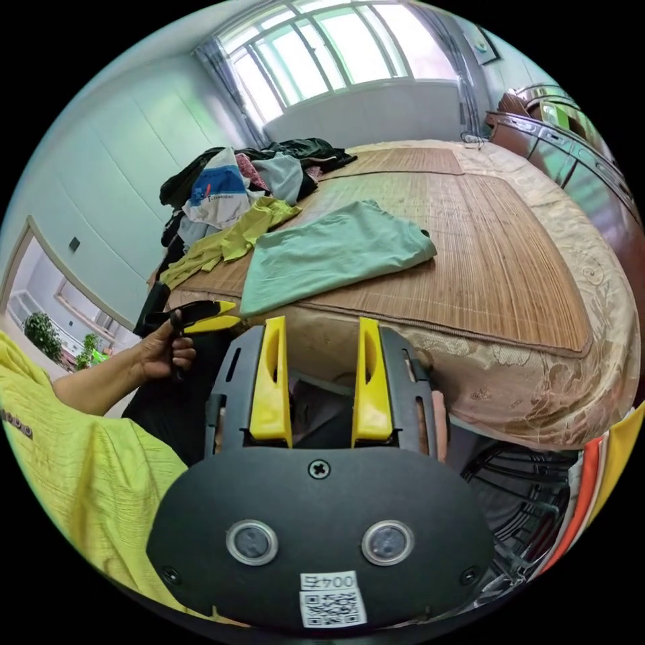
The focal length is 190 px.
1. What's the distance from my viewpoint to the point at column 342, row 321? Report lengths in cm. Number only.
31.3
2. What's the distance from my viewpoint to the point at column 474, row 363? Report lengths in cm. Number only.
20.9
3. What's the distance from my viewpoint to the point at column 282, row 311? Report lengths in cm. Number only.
37.5
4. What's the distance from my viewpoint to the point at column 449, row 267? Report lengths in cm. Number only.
29.6
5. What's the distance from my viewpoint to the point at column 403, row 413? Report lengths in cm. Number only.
6.3
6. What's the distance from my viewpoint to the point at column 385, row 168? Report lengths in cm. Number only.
66.8
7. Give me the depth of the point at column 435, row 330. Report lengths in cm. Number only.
24.7
